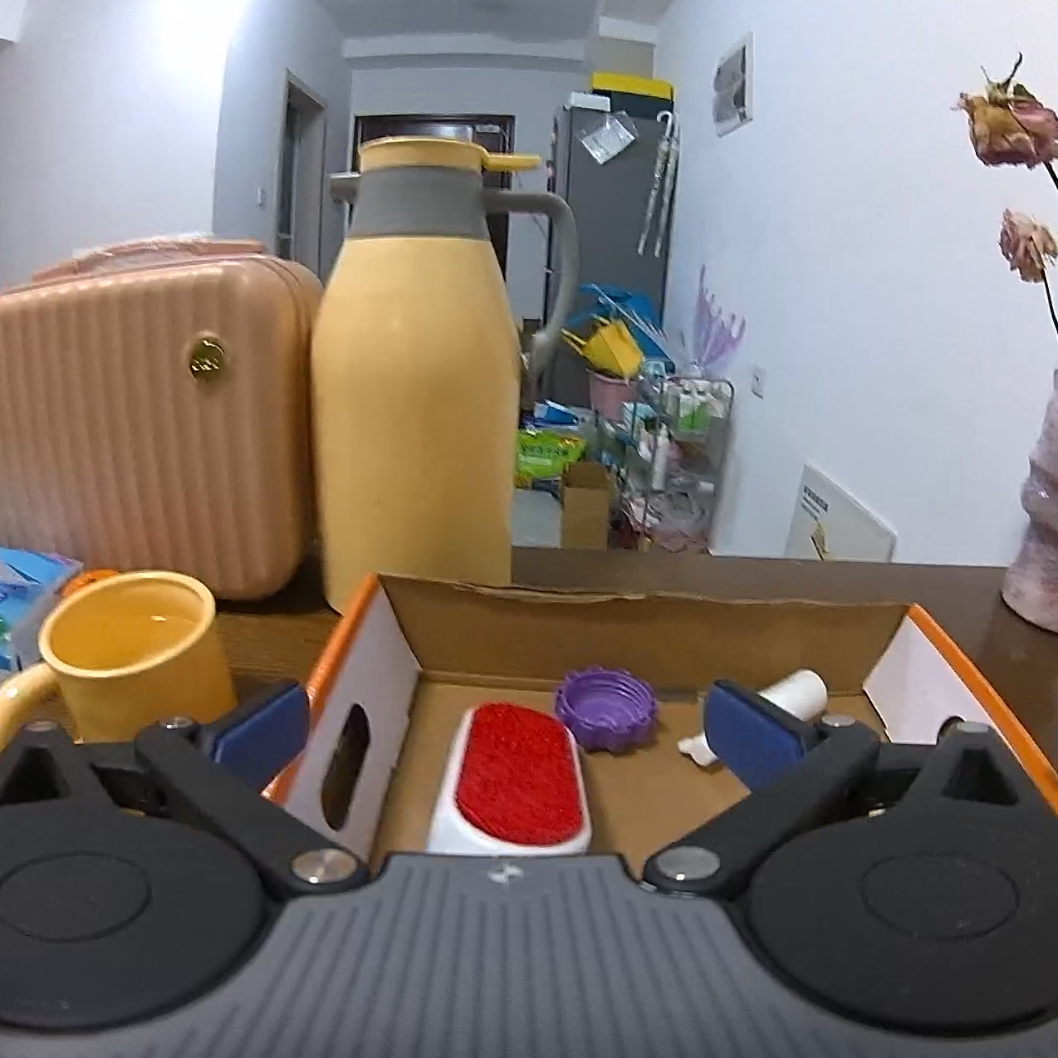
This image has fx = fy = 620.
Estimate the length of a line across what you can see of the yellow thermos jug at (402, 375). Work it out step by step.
Physical span ≈ 13.0 cm
Opposite edges: (312, 364), (518, 390)
Span in the image = √((518 - 312)² + (390 - 364)²) = 208 px
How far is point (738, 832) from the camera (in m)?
0.066
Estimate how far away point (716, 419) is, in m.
1.887
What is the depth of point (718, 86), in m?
1.719
